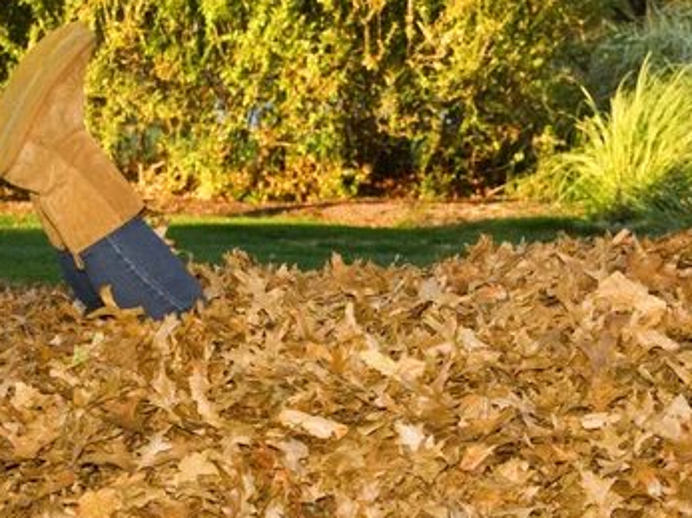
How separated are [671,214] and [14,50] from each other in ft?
18.9

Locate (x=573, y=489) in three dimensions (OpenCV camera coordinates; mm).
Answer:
(570, 577, 3958)

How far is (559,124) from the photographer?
15.4 meters

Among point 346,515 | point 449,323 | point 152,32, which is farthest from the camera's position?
point 152,32

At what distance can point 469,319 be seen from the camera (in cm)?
494

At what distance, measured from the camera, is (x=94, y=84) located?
14079mm

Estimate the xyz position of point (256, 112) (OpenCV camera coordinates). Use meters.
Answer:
(-0.82, -1.33, 14.47)

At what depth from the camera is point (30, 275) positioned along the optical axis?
1006 cm

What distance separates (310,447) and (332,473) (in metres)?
0.14

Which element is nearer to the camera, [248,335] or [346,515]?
[346,515]

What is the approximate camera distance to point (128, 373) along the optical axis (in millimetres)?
4465

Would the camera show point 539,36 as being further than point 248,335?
Yes

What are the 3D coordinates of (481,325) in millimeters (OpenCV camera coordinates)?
(411, 202, 4792)

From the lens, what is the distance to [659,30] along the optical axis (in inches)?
647

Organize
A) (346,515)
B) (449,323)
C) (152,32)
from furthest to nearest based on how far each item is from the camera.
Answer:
(152,32), (449,323), (346,515)

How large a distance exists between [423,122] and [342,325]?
10.3 m

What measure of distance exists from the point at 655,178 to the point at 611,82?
3.00 meters

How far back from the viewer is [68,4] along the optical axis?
13844mm

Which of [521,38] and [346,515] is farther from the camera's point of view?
[521,38]

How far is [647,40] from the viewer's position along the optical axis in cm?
1623

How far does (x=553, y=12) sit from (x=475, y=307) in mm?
10255

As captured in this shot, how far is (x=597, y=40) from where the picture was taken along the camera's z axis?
647 inches

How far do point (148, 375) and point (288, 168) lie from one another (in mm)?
10432
